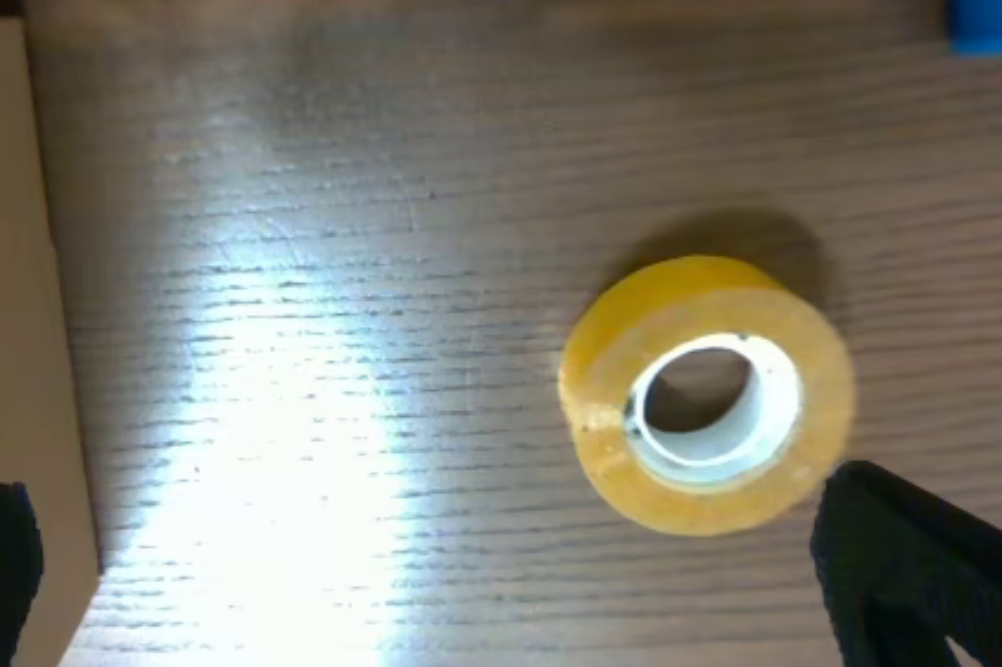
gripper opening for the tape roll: 2.2 inches
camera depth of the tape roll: 6.3 inches
